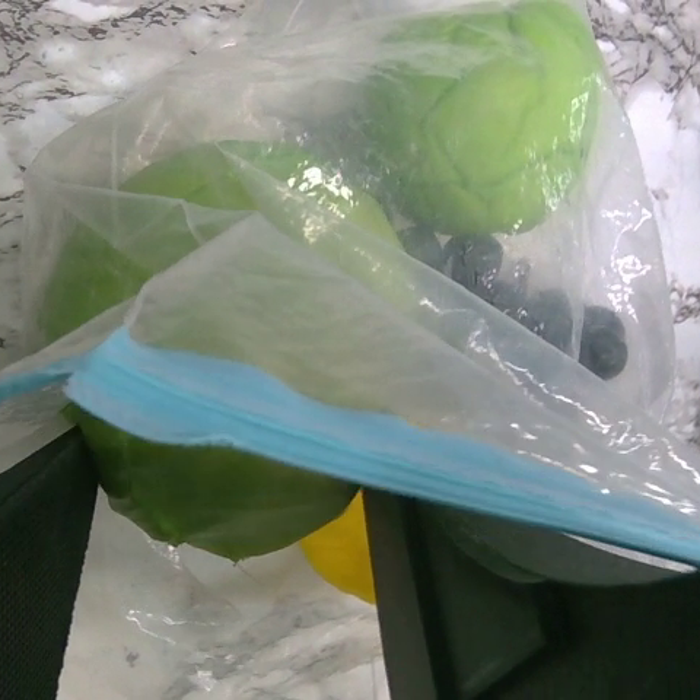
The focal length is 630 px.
What's the depth to the green ball near x=480, y=105?
[1] 16.9 cm
[2] 7.8 cm
Answer:
1
Tell me the sideways distance I'd have to cover to line up with the green ball near x=480, y=105.
[1] right by 6.7 cm
[2] left by 6.7 cm
Answer:
1
